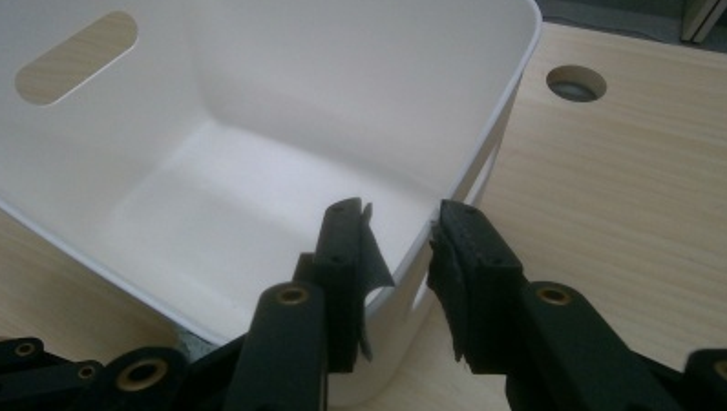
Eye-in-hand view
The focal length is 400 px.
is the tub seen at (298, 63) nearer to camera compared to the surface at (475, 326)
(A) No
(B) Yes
(A)

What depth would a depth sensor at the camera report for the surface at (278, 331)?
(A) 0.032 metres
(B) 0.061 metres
(B)

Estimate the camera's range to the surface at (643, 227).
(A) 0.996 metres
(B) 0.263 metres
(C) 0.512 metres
(B)

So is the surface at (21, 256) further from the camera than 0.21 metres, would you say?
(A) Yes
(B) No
(A)

